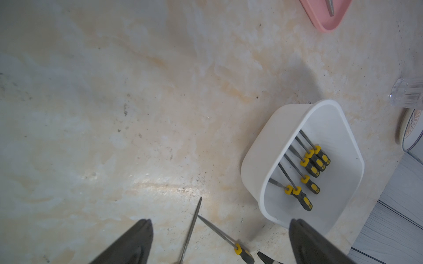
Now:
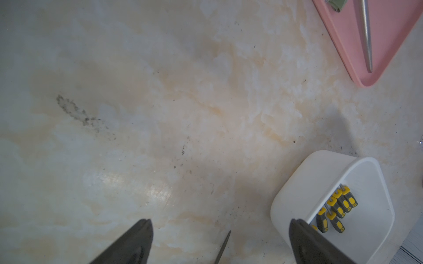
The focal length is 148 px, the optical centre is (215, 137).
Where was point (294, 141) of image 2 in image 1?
[257, 97]
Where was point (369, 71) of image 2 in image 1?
[331, 14]
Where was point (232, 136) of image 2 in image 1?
[184, 92]
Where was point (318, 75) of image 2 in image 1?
[275, 18]
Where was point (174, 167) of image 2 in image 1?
[119, 131]
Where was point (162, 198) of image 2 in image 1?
[112, 167]
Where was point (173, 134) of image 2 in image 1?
[109, 92]
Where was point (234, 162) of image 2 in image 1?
[191, 122]
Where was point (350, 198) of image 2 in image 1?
[323, 156]
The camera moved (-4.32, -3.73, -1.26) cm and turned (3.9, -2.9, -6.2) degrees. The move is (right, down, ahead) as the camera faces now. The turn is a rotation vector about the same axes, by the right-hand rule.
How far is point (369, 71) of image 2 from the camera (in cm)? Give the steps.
Match in image 1: (331, 14)
Lens distortion: small, but non-square pixels can throw off triangulation
Depth ≈ 23.0 cm
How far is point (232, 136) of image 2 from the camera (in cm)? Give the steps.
Match in image 1: (184, 92)
Lens distortion: small
With the camera's turn undone = (184, 92) rotated by (-3.9, 2.9, 6.2) degrees = (197, 101)
Disparity in x = 197 − 232 = -35 px
Pixels from centre = 197 − 215 = -18 px
Depth = (focal length × move right − pixels from centre × move ahead) / disparity = (148 × (-4.32) − (-18) × (-1.26)) / (-35) = (-639.36 − 22.68) / (-35) = -662.04 / (-35) = 18.9 cm
